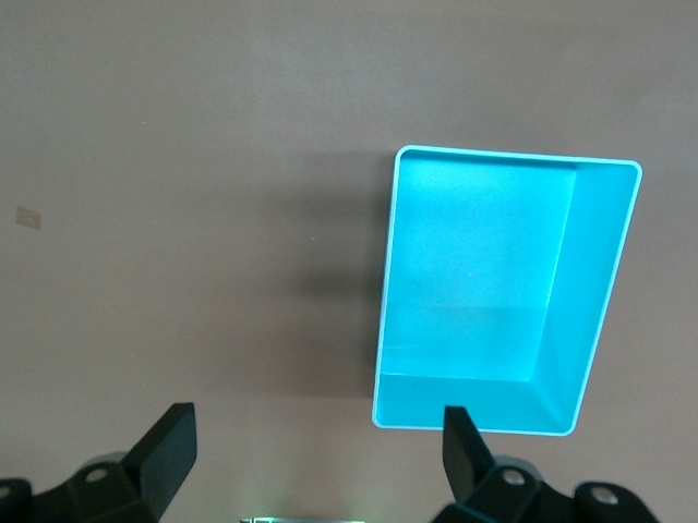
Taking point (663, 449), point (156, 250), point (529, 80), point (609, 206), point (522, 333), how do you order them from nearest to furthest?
point (609, 206) < point (529, 80) < point (156, 250) < point (522, 333) < point (663, 449)

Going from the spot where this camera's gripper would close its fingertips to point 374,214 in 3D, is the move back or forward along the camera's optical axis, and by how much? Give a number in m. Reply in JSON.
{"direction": "forward", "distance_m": 0.354}

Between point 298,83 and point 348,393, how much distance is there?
0.409 metres

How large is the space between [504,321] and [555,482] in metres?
0.292

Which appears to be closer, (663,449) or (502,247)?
(502,247)

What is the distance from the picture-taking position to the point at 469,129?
48.9 centimetres

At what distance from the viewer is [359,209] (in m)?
0.516

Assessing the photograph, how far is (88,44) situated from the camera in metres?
0.461

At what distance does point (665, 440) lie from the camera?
24.39 inches

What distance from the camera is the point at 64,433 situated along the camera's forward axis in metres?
0.611

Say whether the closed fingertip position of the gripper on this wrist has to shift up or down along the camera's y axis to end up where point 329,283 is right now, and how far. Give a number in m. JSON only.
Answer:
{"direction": "up", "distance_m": 0.033}

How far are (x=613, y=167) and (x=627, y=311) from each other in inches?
8.91

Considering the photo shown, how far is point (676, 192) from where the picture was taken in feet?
1.676

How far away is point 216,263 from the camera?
535 millimetres

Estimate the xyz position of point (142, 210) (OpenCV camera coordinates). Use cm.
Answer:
(-25.7, -6.4, 51.5)

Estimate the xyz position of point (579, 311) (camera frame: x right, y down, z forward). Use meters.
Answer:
(0.264, 0.056, 0.486)

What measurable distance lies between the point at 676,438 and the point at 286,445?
1.892 feet

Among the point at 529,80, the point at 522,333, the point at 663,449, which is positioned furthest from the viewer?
the point at 663,449

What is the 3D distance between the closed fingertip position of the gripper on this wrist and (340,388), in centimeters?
44.3

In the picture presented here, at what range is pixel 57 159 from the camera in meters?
0.497

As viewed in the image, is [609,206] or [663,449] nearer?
[609,206]

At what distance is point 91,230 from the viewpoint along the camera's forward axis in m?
0.522

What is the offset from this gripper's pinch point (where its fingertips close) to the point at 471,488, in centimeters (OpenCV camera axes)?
(4.4, 0.2, -4.9)

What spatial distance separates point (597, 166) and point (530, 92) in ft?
0.366

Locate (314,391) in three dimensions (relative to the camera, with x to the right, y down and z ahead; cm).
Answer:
(-5.2, 18.1, 59.2)

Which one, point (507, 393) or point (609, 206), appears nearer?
point (609, 206)

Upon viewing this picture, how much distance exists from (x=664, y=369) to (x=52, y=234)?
835 millimetres
